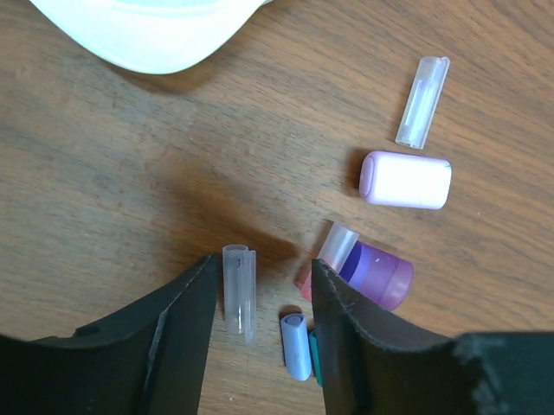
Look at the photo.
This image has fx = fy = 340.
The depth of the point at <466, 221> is 18.1 centimeters.
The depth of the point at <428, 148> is 16.7 centimeters.
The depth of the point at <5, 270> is 13.4 centimeters.
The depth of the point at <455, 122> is 16.8 centimeters.
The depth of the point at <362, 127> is 15.7 centimeters.
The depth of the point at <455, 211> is 17.8 centimeters.
